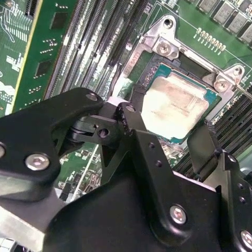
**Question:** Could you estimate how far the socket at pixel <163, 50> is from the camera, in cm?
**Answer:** 12.8 cm.

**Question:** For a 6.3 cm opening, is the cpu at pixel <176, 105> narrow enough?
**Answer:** Yes.

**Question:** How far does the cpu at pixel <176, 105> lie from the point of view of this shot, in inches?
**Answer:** 5.8 in.

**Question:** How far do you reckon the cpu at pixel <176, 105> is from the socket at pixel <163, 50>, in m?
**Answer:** 0.039 m.

